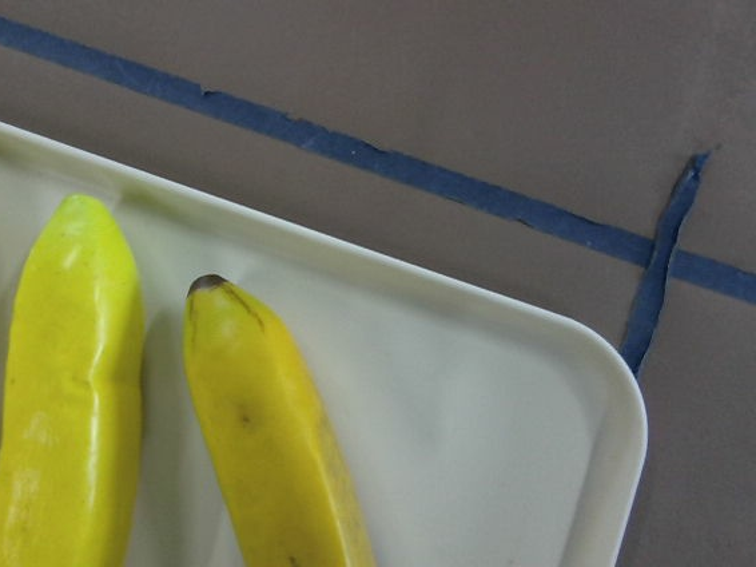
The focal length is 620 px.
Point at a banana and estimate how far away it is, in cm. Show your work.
Location: (282, 474)
Opposite edges: (207, 447), (324, 409)
Span in pixels = √((324 − 207)² + (447 − 409)²) = 123 px
Physical span ≈ 3.4 cm
Depth = focal length × physical span / span in pixels = 620 × 3.4 / 123 = 17.1 cm
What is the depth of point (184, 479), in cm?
19.8
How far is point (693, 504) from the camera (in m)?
0.194
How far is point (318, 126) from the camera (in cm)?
21.5
